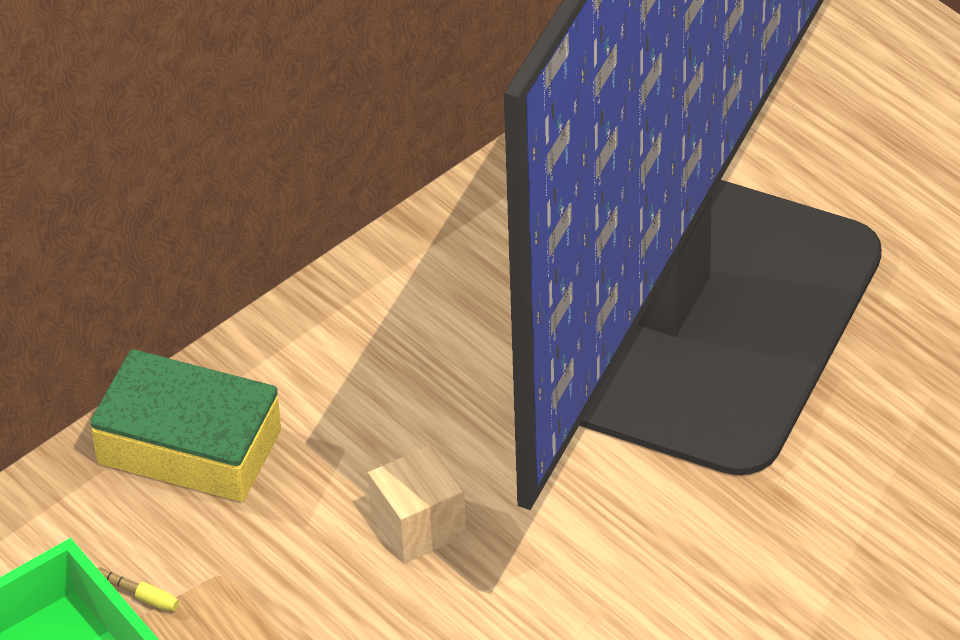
the depth at the monitor located at [658, 241] (centimetres)? Round it. Say it as you would aloud.
=> two hundred twenty-eight centimetres
the depth at the spot at [28, 367] (centimetres)? Round it. Say it as you would aloud.
=> two hundred seventy-eight centimetres
the depth at the plug located at [143, 591] (centimetres)? Round it. Say it as you would aloud.
=> two hundred thirty centimetres
